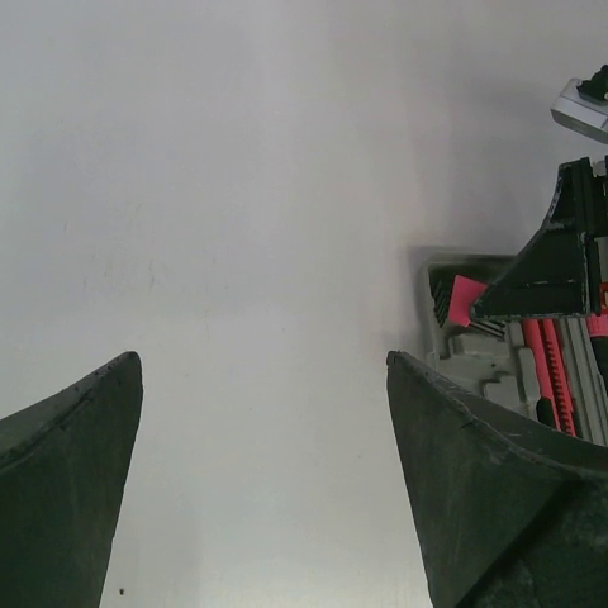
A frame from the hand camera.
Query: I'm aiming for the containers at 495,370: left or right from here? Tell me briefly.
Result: The answer is right.
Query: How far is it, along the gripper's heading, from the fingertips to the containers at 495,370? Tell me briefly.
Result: 12.2 centimeters ahead.
